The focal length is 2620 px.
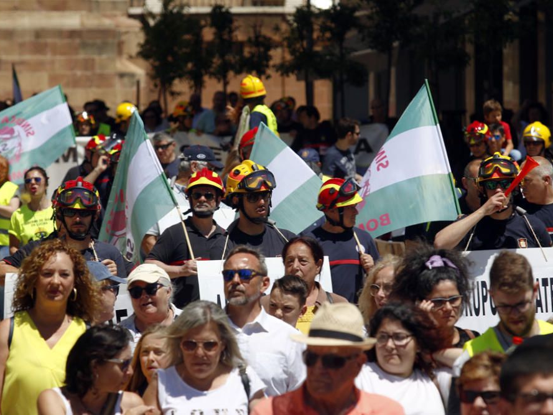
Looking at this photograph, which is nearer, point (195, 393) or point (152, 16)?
point (195, 393)

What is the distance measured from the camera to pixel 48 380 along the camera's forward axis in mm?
12865

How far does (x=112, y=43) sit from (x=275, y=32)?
772 centimetres

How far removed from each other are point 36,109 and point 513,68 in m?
21.4

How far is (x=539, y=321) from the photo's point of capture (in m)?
12.7

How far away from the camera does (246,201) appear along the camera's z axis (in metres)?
17.8

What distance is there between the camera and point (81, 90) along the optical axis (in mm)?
57931

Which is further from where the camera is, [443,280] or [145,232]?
[145,232]

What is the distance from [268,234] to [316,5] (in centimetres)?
4263

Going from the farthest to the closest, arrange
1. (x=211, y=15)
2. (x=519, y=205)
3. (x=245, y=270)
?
(x=211, y=15)
(x=519, y=205)
(x=245, y=270)

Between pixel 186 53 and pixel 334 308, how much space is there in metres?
40.4

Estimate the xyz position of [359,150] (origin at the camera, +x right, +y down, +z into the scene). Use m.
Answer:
(1.12, -0.77, 35.25)

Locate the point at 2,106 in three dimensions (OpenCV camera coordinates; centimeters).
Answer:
(-446, -164, 4268)

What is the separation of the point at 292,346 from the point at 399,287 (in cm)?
62

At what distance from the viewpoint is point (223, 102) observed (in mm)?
38405

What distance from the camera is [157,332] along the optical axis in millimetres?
13296

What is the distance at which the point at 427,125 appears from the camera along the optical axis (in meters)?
20.3

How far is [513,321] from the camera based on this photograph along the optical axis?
1219cm

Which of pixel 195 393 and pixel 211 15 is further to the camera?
pixel 211 15

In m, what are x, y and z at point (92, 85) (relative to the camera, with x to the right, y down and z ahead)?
(-4.06, -2.70, 58.12)

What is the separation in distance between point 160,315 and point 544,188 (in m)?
4.60

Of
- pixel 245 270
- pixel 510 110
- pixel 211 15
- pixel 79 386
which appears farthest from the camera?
pixel 211 15

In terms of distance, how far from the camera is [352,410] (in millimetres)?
10657
